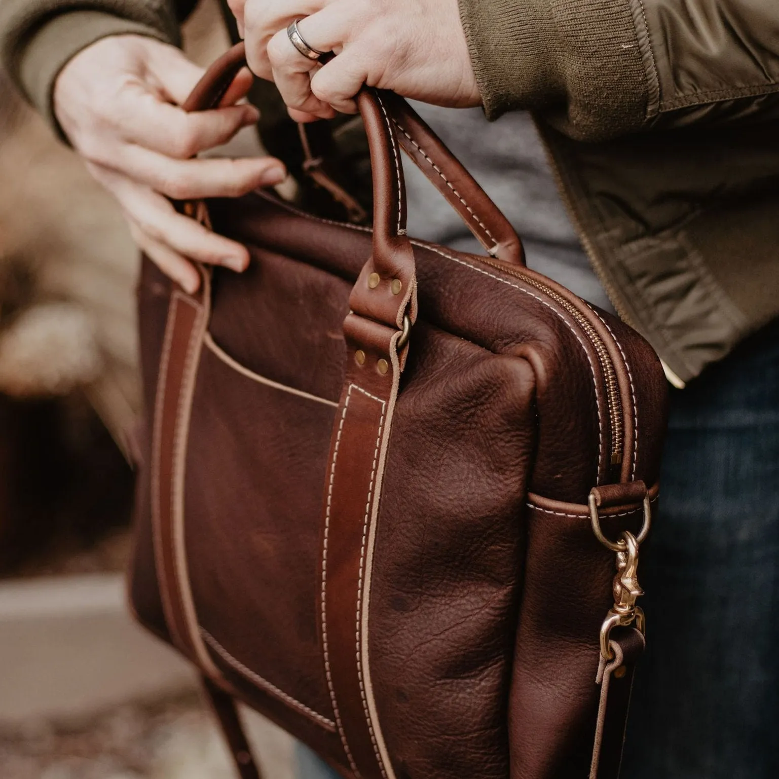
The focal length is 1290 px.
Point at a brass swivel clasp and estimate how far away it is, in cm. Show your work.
Pixel: (623, 576)
Edge pixels: (610, 658), (646, 496)
Apparent size = √((646 - 610)² + (658 - 496)²) = 166 px
Actual size ≈ 7.5 cm
Depth = focal length · actual size / apparent size = 1290 · 7.5 / 166 = 58.3 cm
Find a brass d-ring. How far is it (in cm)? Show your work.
Pixel: (620, 542)
Edge pixels: (590, 523), (651, 525)
Apparent size = √((651 - 590)² + (525 - 523)²) = 61 px
Actual size ≈ 2.7 cm
Depth = focal length · actual size / apparent size = 1290 · 2.7 / 61 = 57.1 cm
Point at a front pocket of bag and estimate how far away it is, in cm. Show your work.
Pixel: (259, 529)
Edge pixels: (207, 336), (275, 698)
Apparent size = √((275 - 207)² + (698 - 336)²) = 368 px
Actual size ≈ 20.6 cm
Depth = focal length · actual size / apparent size = 1290 · 20.6 / 368 = 72.2 cm
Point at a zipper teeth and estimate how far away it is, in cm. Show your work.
Pixel: (565, 305)
Edge pixels: (285, 202), (622, 406)
Apparent size = √((622 - 285)² + (406 - 202)²) = 394 px
Actual size ≈ 17.6 cm
Depth = focal length · actual size / apparent size = 1290 · 17.6 / 394 = 57.6 cm
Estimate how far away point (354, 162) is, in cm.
78.5
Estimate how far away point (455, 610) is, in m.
0.61
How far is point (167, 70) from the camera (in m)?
0.75
